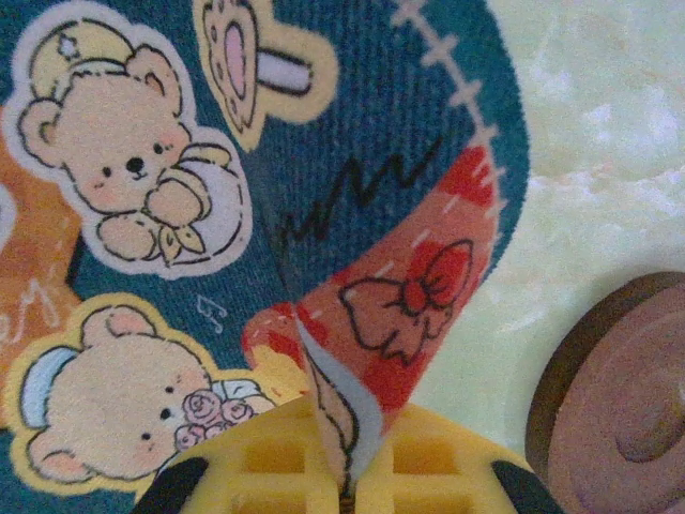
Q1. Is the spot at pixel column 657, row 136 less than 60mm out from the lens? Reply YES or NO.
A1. NO.

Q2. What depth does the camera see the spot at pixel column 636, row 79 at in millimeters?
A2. 132

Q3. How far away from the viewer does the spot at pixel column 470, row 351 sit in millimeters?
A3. 137

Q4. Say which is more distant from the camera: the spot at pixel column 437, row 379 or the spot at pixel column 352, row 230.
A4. spot at pixel column 437, row 379

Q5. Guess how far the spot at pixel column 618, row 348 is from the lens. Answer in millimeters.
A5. 143

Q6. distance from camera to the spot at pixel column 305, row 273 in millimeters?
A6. 54

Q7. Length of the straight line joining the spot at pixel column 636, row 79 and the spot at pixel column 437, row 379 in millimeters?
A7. 115

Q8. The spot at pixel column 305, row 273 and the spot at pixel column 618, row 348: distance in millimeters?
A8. 137

